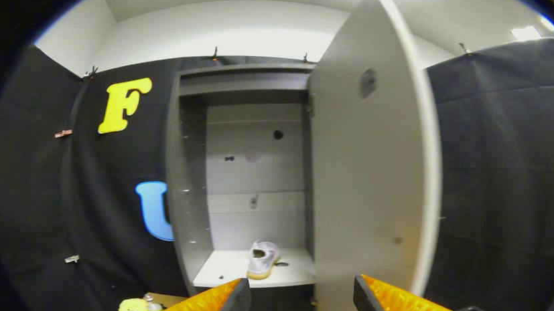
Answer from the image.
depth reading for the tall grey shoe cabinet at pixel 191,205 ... 22.2 in
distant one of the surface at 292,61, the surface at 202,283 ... the surface at 292,61
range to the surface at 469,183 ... 25.4 in
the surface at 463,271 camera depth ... 21.7 in
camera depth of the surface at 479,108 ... 24.1 in
